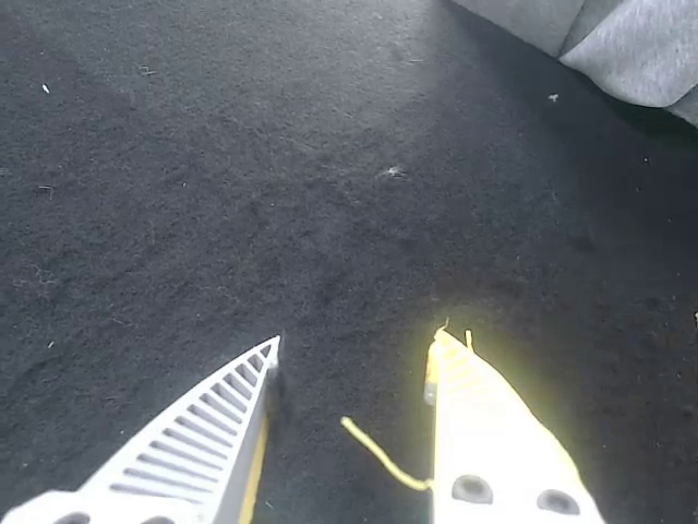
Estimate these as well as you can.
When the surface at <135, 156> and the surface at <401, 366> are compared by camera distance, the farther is the surface at <135, 156>.
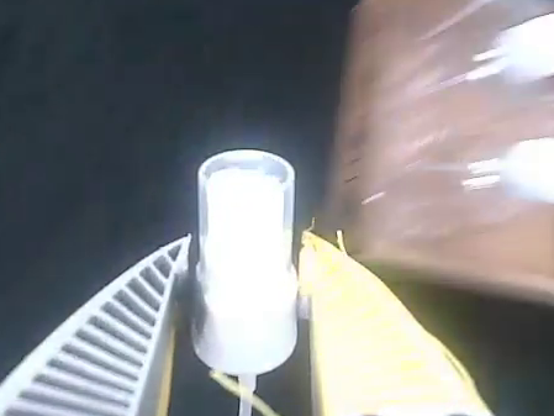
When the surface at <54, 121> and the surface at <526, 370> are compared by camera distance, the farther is the surface at <526, 370>.
